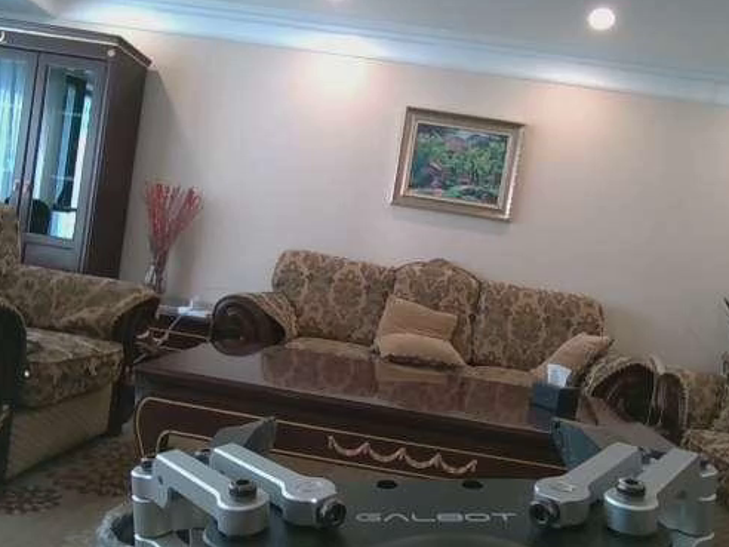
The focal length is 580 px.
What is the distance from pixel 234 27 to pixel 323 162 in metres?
1.13

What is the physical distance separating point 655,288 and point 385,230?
71.97 inches

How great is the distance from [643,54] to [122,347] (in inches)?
138.56

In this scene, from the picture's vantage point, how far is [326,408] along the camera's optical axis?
1.76 meters

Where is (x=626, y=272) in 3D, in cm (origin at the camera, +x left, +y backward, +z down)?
(-173.1, -376.6, -1.0)

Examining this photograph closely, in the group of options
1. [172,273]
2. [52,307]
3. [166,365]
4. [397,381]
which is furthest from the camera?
[172,273]

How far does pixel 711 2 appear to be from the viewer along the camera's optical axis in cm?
301.7

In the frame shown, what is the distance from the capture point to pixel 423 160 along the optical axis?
392.2 centimetres

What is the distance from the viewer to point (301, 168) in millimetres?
4017

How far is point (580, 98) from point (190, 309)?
2.82 meters

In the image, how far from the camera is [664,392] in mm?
2762

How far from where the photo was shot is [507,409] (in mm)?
1940

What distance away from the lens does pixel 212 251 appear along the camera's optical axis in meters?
4.07

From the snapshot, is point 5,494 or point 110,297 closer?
point 5,494

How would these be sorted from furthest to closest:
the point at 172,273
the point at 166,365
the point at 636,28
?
the point at 172,273 > the point at 636,28 > the point at 166,365

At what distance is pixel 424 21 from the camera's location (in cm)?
380.1

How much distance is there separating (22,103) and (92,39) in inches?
24.26

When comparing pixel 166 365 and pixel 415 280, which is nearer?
pixel 166 365

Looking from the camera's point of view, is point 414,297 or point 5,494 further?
point 414,297

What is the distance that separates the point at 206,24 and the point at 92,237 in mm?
1666

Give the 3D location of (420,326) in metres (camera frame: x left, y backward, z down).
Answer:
(-0.336, -3.483, 0.323)

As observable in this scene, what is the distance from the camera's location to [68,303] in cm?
254.9

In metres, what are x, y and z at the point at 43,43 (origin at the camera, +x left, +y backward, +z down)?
(2.014, -3.756, -1.444)
